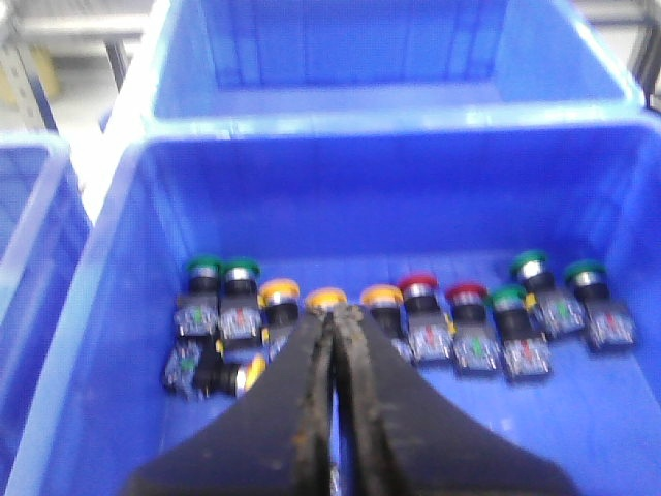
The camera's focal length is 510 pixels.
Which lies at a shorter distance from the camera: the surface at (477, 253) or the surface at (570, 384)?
The surface at (570, 384)
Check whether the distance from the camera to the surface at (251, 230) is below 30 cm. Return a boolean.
False
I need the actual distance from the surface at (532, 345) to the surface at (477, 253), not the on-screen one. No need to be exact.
12 cm
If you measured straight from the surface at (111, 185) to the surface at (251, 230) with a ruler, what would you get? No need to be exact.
14 cm
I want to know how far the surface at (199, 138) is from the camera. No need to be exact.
39 cm
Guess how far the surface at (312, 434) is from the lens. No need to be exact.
8 cm
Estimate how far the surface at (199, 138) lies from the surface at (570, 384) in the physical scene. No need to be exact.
36 cm
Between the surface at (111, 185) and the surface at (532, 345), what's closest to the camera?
The surface at (111, 185)
